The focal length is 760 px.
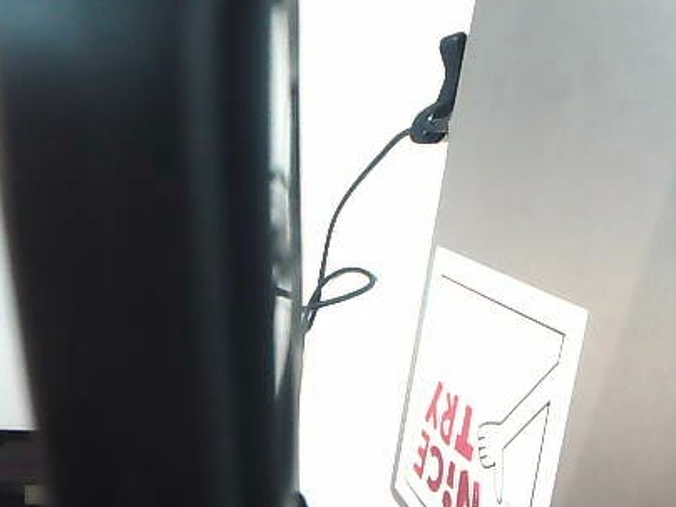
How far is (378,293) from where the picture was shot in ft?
1.26

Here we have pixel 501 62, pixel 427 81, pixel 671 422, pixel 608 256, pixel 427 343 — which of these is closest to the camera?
pixel 671 422

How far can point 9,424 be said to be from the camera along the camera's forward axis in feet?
7.83

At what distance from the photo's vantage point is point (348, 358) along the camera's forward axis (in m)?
0.42

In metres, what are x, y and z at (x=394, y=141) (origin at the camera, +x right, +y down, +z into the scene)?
(0.027, -0.054, 0.366)

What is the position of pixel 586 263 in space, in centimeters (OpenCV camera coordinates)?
(6.2, 0.2, 19.2)

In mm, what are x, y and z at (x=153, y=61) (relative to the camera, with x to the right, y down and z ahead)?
(-12, -12, 49)

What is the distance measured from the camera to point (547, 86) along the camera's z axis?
0.22 metres

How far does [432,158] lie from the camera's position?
13.43 inches

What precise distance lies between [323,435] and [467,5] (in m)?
0.25

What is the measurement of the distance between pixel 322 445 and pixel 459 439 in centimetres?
20.7

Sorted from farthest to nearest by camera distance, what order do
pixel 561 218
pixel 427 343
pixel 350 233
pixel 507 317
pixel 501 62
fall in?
pixel 350 233 > pixel 427 343 > pixel 501 62 > pixel 507 317 > pixel 561 218

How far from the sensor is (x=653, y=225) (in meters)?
0.17

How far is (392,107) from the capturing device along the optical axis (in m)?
0.40

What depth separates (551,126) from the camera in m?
0.21

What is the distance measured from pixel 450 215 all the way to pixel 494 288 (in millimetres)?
44

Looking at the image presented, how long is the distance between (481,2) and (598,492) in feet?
0.55

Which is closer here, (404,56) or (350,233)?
(404,56)

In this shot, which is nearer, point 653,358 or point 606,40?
point 653,358

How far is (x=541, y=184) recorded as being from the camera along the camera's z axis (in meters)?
0.21

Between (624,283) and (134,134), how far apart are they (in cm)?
15.2

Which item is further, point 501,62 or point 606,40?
point 501,62

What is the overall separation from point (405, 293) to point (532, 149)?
5.45 inches
